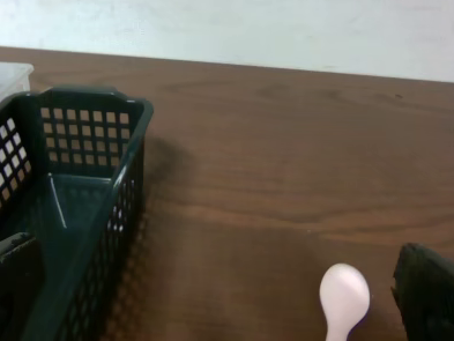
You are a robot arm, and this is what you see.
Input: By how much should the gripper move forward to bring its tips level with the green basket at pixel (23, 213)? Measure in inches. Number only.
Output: 7.3
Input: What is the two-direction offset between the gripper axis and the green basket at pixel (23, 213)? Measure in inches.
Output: 6.5 to the left and 4.9 down
